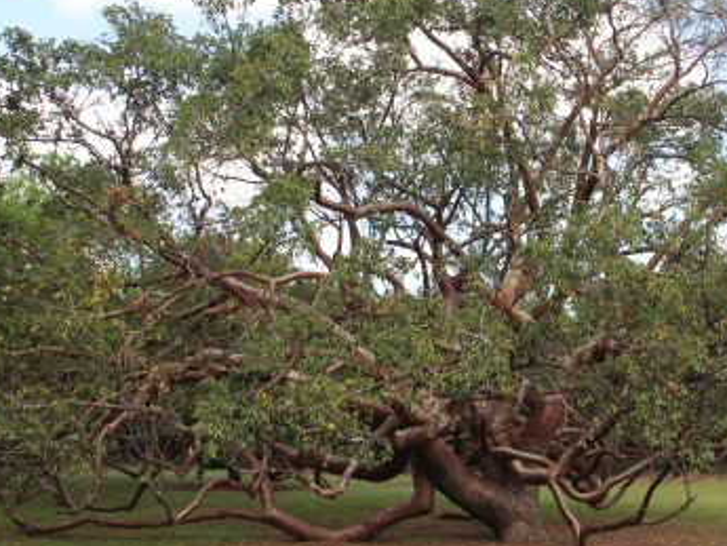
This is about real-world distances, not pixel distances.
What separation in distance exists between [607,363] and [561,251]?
68.6 inches

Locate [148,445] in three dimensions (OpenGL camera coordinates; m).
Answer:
(-2.85, -2.31, -14.34)

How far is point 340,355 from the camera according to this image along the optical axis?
1115cm

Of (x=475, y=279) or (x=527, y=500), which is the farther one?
(x=527, y=500)

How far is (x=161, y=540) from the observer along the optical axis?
1573cm

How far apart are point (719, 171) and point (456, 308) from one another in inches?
144

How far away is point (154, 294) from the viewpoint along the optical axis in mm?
13862

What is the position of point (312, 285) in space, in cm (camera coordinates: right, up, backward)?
(-70, -17, -1472)

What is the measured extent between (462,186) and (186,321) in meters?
4.18

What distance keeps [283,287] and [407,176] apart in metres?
2.31

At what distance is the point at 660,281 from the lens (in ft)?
33.1

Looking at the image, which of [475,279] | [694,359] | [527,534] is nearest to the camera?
[694,359]

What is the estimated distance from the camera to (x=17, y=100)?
1358cm

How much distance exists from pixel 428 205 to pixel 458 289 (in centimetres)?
133

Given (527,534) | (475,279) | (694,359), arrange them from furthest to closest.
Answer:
(527,534)
(475,279)
(694,359)

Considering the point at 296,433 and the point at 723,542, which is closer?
the point at 296,433

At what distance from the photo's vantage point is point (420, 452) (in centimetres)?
1487

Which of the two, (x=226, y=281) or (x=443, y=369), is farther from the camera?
(x=226, y=281)

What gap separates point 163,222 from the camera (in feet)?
44.9

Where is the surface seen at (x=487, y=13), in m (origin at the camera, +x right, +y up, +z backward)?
(1.66, 3.47, -13.79)

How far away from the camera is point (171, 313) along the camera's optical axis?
14.2m

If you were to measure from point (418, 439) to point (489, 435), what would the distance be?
1.30 m

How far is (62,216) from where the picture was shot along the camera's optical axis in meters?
14.6
